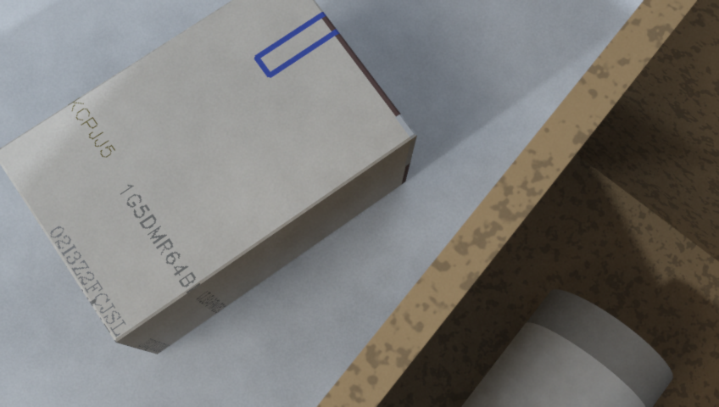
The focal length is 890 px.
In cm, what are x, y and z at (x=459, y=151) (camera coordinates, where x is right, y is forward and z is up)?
(4.0, 35.8, 2.1)

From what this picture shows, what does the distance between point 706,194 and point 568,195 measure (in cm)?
5.8

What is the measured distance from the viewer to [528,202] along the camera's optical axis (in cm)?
17.9

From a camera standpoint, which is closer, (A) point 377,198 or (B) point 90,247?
(B) point 90,247

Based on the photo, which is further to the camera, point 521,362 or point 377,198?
point 377,198

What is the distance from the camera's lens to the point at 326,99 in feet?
0.970

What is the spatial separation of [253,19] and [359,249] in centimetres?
9.9

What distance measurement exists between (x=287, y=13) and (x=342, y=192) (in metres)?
0.064

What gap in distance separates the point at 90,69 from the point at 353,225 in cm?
12.5

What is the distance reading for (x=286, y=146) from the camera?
11.49 inches

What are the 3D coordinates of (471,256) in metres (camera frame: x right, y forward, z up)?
(0.022, 0.176, -0.010)

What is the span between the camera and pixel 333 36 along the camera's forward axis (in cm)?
30.1

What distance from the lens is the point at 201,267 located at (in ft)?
0.927

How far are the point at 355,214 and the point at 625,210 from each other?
106 millimetres

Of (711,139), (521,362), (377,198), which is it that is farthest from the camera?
(377,198)

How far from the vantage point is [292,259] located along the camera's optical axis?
344 mm

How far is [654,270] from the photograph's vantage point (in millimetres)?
345

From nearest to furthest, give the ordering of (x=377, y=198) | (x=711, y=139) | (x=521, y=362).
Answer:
(x=711, y=139) → (x=521, y=362) → (x=377, y=198)

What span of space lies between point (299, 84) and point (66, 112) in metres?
0.077

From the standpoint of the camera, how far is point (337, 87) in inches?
11.68

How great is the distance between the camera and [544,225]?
34.9cm

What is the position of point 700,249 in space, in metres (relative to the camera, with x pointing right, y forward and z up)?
(0.133, 0.347, -0.018)
